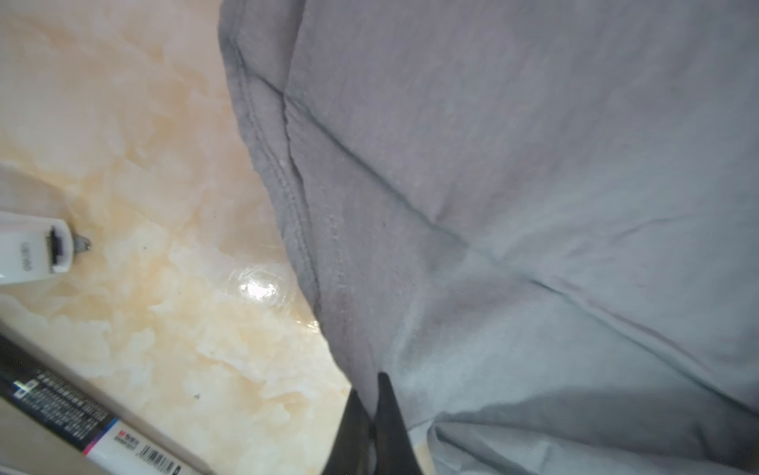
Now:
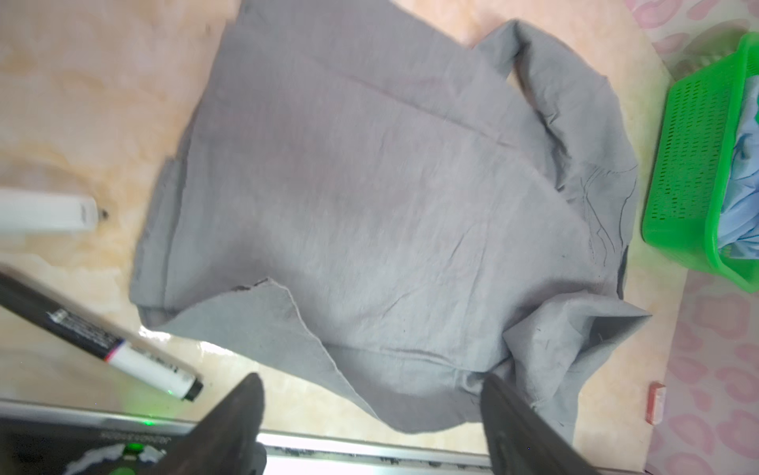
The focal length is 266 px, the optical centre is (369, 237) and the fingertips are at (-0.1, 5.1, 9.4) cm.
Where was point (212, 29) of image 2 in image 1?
out of view
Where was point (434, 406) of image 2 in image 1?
out of view
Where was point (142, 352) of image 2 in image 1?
[131, 445]
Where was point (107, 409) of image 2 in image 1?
out of view
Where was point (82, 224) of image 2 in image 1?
[25, 273]
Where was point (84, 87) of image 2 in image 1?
[47, 41]
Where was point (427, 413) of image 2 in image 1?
out of view
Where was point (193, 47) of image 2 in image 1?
out of view
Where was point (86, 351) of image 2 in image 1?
[62, 435]
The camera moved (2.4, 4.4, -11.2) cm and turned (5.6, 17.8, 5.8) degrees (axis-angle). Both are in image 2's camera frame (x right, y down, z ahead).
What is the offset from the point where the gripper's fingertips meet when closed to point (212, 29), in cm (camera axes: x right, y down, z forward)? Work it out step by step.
Same point in image 1: out of view, so can't triangulate
Depth ≈ 21.1 cm
Right of the camera ≈ -12.5 cm
Down from the camera ≈ -15.5 cm
Offset = (right, down, depth) - fingertips = (-12.5, -15.5, 21.1) - (-0.1, 5.1, 9.4) = (-12.4, -20.6, 11.7) cm
Between the fingers? no
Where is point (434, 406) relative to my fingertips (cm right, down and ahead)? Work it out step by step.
Same point in image 1: out of view, so can't triangulate
Depth ≈ 30.5 cm
Right of the camera ≈ 7.5 cm
Down from the camera ≈ 18.1 cm
Offset = (right, down, depth) - fingertips = (7.5, 18.1, 30.5) - (-0.1, 5.1, 9.4) = (7.6, 13.0, 21.1) cm
Between the fingers? no
